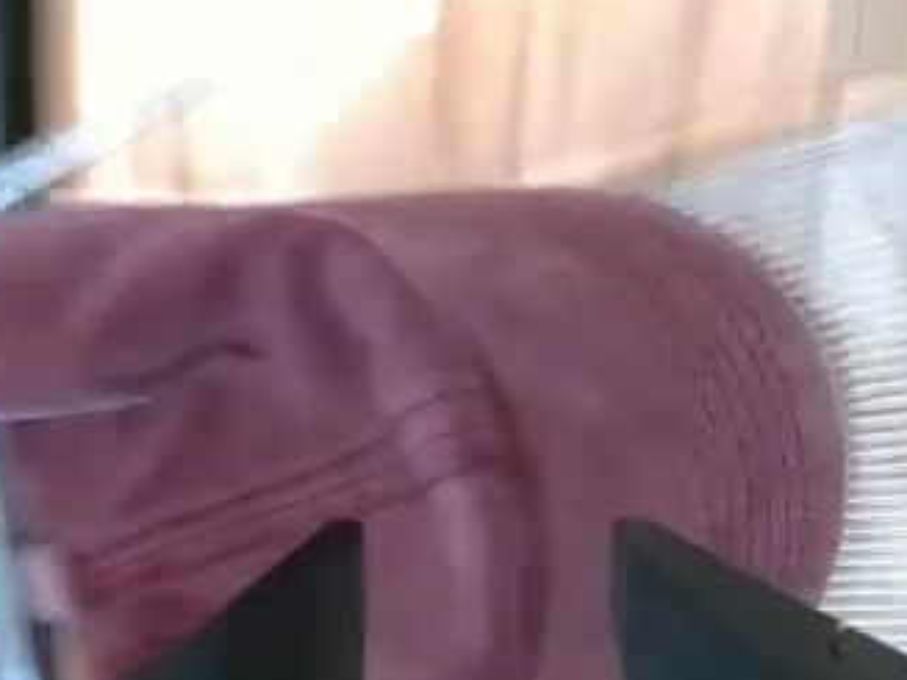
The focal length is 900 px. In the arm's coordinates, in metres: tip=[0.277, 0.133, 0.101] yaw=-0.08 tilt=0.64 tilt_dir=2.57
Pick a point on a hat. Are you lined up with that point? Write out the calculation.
Hat: pixel (434, 428)
Going straight down, the gripper lands at: (495, 565)
Offset right in the image ≈ -0.007 m
Offset up in the image ≈ 0.016 m
Image right, in the arm's axes = (cos(yaw), sin(yaw)) = (cos(-0.08), sin(-0.08)) = (0.997, -0.080)
Image up, in the arm's axes = (-sin(yaw), cos(yaw)) = (0.080, 0.997)
Move = offset right · image right + offset up · image up = -0.007 · (0.997, -0.080) + 0.016 · (0.080, 0.997) = (-0.006, 0.017) m
New position = tip + move = (0.277, 0.133) + (-0.006, 0.017) = (0.271, 0.150) m
Distance to move = √((-0.006)² + 0.017²) = 0.018 m
Lined up (within 0.02 m)? 0.018 < 0.02, so yes
